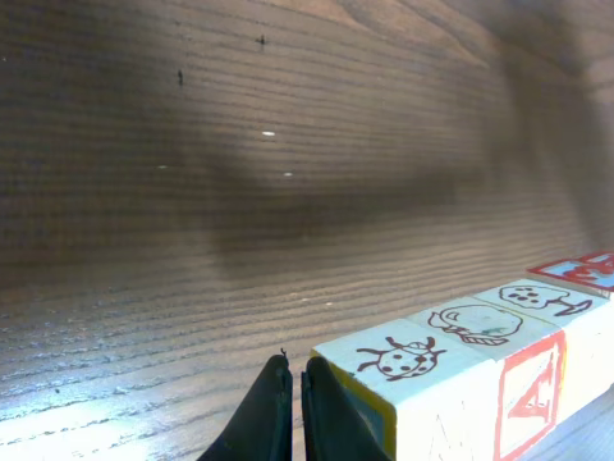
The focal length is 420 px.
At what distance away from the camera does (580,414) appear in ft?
1.13

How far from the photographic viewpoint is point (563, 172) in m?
0.32

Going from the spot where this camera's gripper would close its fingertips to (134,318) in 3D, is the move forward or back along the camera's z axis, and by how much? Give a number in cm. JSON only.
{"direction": "forward", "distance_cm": 3.8}

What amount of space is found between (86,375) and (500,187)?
25.0cm

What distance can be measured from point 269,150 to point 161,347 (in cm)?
8.3

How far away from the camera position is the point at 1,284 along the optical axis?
0.367ft

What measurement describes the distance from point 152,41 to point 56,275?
3.19 inches

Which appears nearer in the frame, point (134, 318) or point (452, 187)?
point (134, 318)

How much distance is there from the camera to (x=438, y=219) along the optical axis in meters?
0.23

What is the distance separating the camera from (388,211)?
205 millimetres

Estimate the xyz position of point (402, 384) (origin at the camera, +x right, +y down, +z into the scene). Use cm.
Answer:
(2.0, 3.2, 8.6)

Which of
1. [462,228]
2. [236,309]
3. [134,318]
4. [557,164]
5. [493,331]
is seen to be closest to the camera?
[493,331]

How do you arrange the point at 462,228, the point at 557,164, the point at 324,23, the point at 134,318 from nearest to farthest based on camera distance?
the point at 134,318 → the point at 324,23 → the point at 462,228 → the point at 557,164

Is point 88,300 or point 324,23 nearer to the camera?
point 88,300

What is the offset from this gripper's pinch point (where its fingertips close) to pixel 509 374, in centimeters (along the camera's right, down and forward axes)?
(5.1, 0.0, 0.4)

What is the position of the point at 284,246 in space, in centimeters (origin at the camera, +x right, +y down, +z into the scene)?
(-0.9, 0.6, 16.9)

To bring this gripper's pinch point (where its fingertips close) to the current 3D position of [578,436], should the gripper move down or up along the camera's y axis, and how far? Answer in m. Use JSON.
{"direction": "down", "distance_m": 0.136}

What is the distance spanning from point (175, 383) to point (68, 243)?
0.06 metres

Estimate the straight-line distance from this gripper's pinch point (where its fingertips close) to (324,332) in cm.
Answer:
8.8

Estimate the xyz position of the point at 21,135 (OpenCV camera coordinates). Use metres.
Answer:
(-0.081, -0.027, 0.115)

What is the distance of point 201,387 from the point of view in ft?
0.48

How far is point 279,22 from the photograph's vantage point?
0.17 metres

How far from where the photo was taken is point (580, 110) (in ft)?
1.13

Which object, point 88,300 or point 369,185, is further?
point 369,185

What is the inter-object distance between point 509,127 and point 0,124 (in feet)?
0.91

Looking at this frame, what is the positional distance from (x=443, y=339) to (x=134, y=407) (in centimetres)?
9.9

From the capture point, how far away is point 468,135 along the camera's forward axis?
247 millimetres
